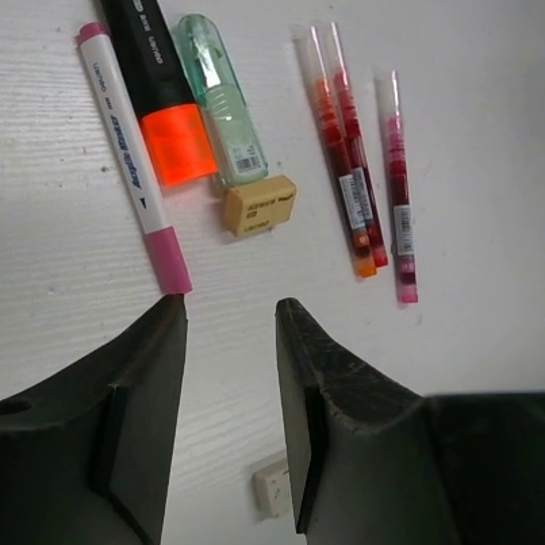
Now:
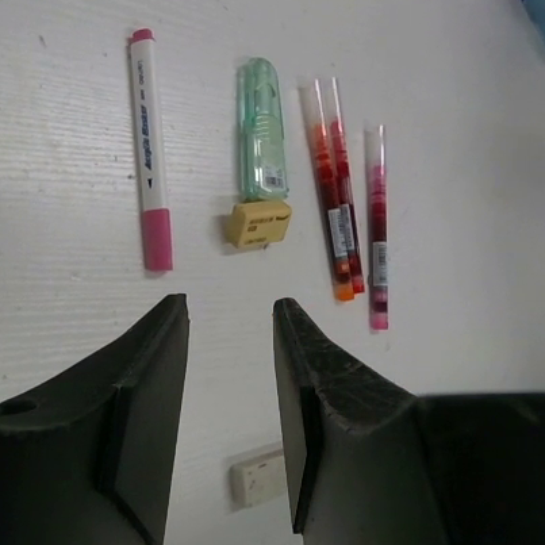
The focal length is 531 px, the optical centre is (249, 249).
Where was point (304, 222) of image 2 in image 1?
[313, 194]
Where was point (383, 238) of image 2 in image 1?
[405, 201]
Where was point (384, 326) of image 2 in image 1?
[414, 299]
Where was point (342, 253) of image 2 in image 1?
[359, 224]
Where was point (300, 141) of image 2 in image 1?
[301, 101]
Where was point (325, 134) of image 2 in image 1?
[328, 90]
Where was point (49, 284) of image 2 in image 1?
[23, 304]
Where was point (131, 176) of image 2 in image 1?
[106, 169]
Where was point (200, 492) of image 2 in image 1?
[221, 506]
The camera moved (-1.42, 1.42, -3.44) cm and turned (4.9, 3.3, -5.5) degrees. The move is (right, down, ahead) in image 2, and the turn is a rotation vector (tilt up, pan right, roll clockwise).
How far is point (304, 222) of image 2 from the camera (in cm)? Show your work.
Same point in image 1: (313, 194)
Lens distortion: small
With the camera's turn undone = (313, 194) rotated by (-4.9, -3.3, 5.5) degrees = (285, 245)
Disparity in y = 245 − 222 = 23 px
Pixels from centre = 245 − 249 = -4 px
Depth = (focal length × move down − pixels from centre × move ahead) / disparity = (531 × 1.42 − (-4) × (-3.44)) / 23 = (754.02 − 13.76) / 23 = 740.26 / 23 = 32.2 cm
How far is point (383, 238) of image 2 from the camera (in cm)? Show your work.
Same point in image 1: (405, 201)
Lens distortion: small
With the camera's turn undone = (405, 201) rotated by (-4.9, -3.3, 5.5) degrees = (374, 260)
Disparity in y = 260 − 238 = 22 px
Pixels from centre = 260 − 249 = 11 px
Depth = (focal length × move down − pixels from centre × move ahead) / disparity = (531 × 1.42 − 11 × (-3.44)) / 22 = (754.02 − (-37.84)) / 22 = 791.86 / 22 = 36.0 cm
